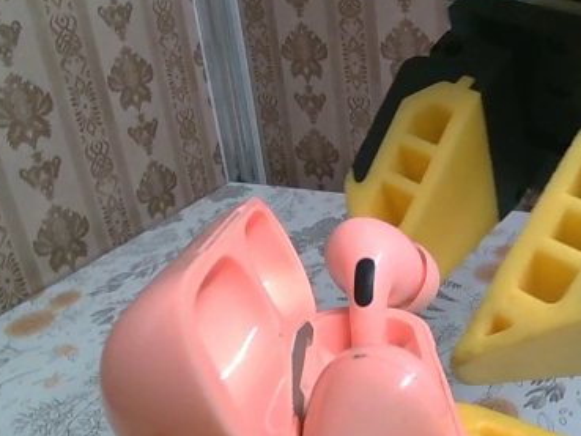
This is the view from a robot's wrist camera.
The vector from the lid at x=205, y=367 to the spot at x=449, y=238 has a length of 0.121m.
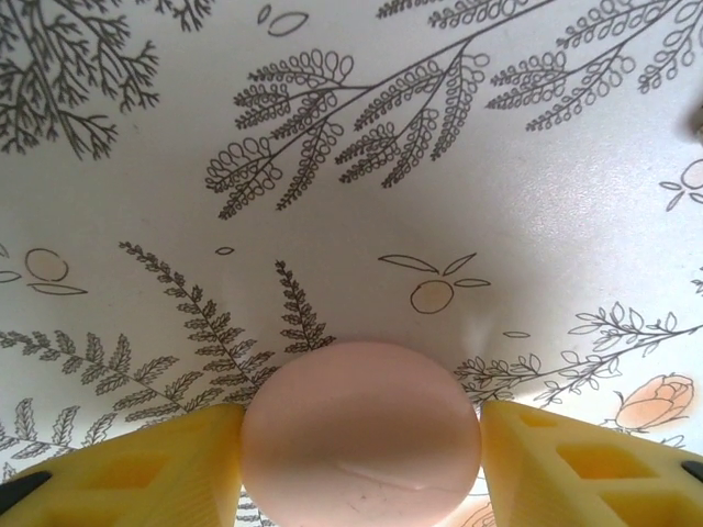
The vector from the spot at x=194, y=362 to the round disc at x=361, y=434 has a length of 0.042m.
